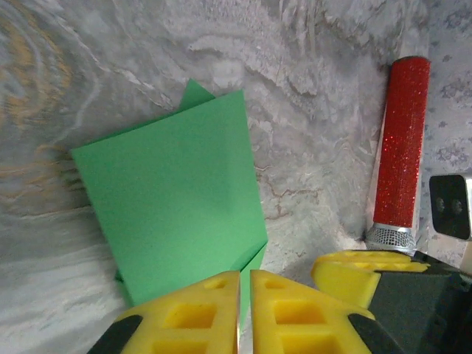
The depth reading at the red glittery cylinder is 30.8 cm.
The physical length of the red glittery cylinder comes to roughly 18.2 cm.
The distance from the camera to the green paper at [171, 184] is 13.3 cm.
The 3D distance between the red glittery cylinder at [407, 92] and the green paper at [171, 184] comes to 29.0 cm.
